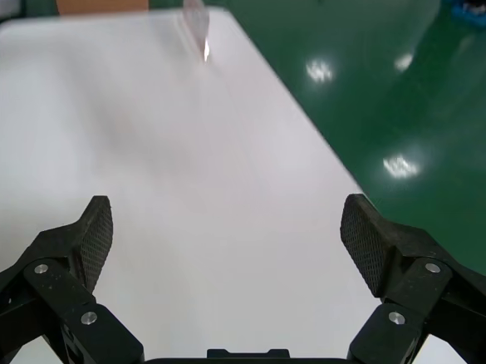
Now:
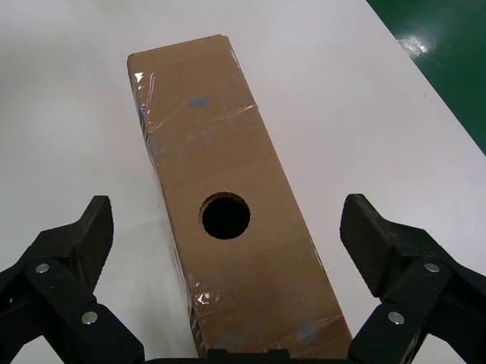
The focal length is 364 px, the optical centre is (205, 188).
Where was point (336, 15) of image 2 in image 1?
[335, 212]
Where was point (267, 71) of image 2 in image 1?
[275, 266]
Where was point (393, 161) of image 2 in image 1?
out of view
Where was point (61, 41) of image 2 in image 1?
hidden
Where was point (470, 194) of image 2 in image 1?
out of view
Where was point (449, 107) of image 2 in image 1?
hidden
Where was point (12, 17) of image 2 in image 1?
[48, 199]
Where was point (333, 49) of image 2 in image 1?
[334, 245]
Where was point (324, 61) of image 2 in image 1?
[326, 258]
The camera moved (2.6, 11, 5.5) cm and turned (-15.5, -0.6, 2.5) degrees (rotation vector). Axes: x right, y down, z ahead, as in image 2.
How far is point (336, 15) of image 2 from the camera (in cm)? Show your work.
In image 1: (335, 212)
Lens distortion: small
With the camera's turn undone = (335, 212) rotated by (15.5, 0.6, -2.5) degrees = (341, 106)
Disparity in y = 106 - 15 = 91 px
Pixels from centre = 106 - 188 = -82 px
Depth = (focal length * move down - pixels from centre * move ahead) / disparity = (364 * 11 - (-82) * 5.5) / 91 = (4004 - (-451)) / 91 = 4455 / 91 = 49.0 cm
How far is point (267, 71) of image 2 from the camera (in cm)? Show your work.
In image 1: (275, 266)
Lens distortion: small
With the camera's turn undone = (275, 266) rotated by (15.5, 0.6, -2.5) degrees = (279, 163)
Disparity in y = 163 - 71 = 92 px
Pixels from centre = 163 - 188 = -25 px
Depth = (focal length * move down - pixels from centre * move ahead) / disparity = (364 * 11 - (-25) * 5.5) / 92 = (4004 - (-137.5)) / 92 = 4141.5 / 92 = 45.0 cm
